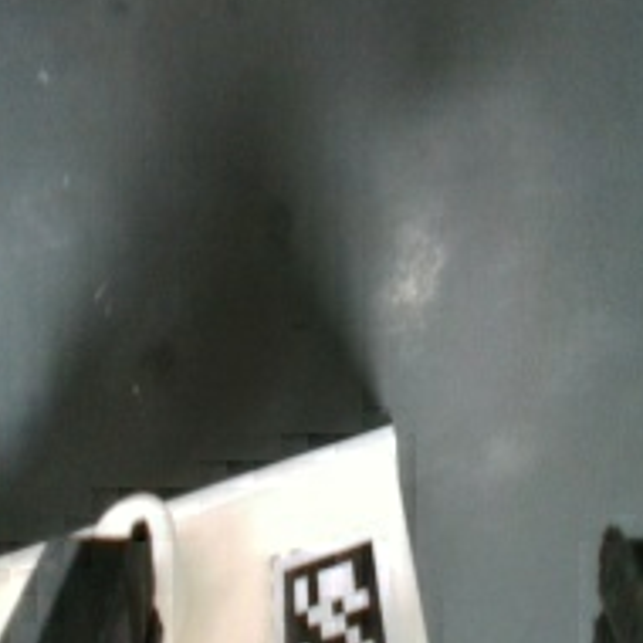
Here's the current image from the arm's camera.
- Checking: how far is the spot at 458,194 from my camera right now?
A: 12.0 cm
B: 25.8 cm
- A: 12.0 cm
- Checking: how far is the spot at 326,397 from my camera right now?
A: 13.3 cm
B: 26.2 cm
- A: 13.3 cm
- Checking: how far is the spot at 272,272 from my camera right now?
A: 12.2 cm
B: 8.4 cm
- A: 12.2 cm
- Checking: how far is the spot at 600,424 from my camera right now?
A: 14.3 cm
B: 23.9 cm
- A: 14.3 cm
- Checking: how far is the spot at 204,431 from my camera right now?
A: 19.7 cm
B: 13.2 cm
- B: 13.2 cm
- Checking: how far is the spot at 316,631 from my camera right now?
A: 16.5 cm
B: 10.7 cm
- B: 10.7 cm
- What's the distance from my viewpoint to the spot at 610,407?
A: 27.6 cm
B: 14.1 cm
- B: 14.1 cm
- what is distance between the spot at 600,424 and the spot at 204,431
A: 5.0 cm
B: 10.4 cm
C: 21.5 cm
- B: 10.4 cm
